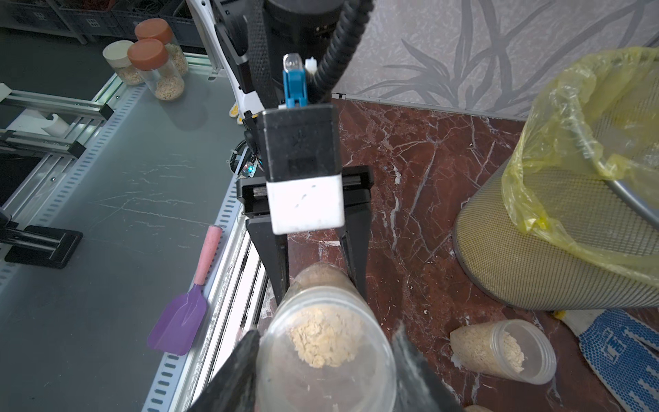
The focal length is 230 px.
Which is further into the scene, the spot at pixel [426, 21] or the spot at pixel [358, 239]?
The spot at pixel [426, 21].
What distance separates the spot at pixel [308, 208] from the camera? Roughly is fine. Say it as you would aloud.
Nine centimetres.
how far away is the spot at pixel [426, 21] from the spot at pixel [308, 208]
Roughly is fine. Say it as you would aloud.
Sixty-five centimetres.
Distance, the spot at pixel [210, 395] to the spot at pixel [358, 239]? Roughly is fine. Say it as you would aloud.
Twelve centimetres.
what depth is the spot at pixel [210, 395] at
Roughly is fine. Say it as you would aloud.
Six centimetres.
